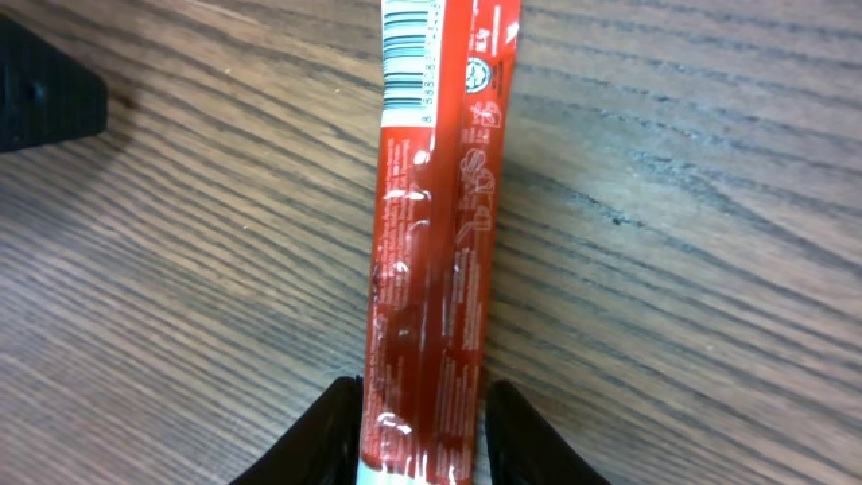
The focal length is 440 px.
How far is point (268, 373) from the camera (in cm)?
12.2
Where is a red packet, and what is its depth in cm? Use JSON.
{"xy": [450, 38], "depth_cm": 9.9}
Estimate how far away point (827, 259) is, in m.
0.095
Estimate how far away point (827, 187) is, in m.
0.095
